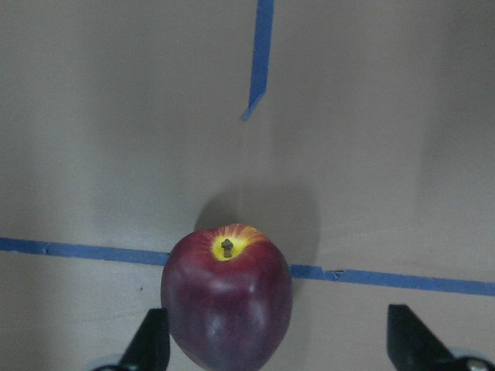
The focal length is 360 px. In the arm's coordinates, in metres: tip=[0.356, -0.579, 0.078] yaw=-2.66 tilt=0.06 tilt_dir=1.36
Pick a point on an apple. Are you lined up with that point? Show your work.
Apple: at (227, 282)
Where the gripper would land: (274, 288)
Offset right in the image ≈ -0.023 m
Offset up in the image ≈ 0.005 m
Image right, in the arm's axes = (cos(yaw), sin(yaw)) = (cos(-2.66), sin(-2.66)) = (-0.886, -0.463)
Image up, in the arm's axes = (-sin(yaw), cos(yaw)) = (0.463, -0.886)
Move = offset right × image right + offset up × image up = -0.023 × (-0.886, -0.463) + 0.005 × (0.463, -0.886) = (0.023, 0.006) m
New position = tip + move = (0.356, -0.579) + (0.023, 0.006) = (0.379, -0.573) m
Length of the move = √(0.023² + 0.006²) = 0.024 m
Lined up (within 0.02 m)? 0.024 ≥ 0.02, so no
